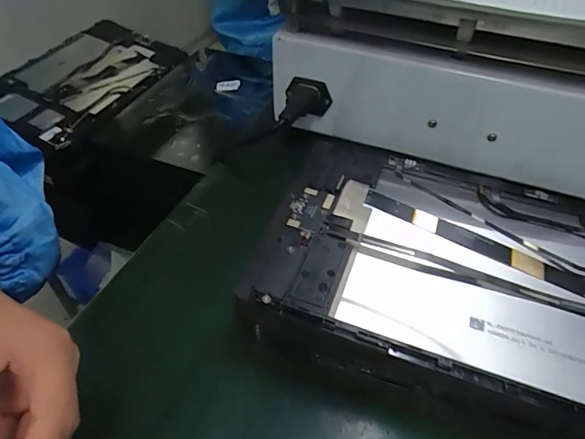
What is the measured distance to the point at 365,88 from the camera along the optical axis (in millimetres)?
358

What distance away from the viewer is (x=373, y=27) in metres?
0.330

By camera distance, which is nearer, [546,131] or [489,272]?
[489,272]

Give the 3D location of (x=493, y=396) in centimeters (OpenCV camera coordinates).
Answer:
(9.9, 8.7, 21.0)

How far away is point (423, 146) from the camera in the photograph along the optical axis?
374mm

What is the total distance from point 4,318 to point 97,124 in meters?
0.346

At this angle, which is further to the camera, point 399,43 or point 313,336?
point 399,43

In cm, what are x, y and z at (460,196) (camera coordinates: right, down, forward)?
(11.5, -1.6, 29.1)

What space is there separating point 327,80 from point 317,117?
3.7 centimetres

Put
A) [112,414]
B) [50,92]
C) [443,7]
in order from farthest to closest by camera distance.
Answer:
[50,92] > [443,7] > [112,414]

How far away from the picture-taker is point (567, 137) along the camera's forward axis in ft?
1.050

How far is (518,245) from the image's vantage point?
258 mm

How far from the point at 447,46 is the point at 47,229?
318 mm

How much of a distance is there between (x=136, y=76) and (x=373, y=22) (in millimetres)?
370

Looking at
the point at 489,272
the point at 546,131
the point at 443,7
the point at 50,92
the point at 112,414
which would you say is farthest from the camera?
the point at 50,92

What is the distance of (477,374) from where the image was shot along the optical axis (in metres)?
0.207

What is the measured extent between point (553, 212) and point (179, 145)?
0.366 metres

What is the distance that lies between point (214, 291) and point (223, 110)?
0.932 feet

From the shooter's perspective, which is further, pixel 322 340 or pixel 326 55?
pixel 326 55

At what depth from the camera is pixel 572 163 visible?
1.093ft

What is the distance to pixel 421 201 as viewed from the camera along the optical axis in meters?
0.286

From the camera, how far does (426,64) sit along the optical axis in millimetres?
329

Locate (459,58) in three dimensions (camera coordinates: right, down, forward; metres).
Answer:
(0.125, -0.120, 0.319)
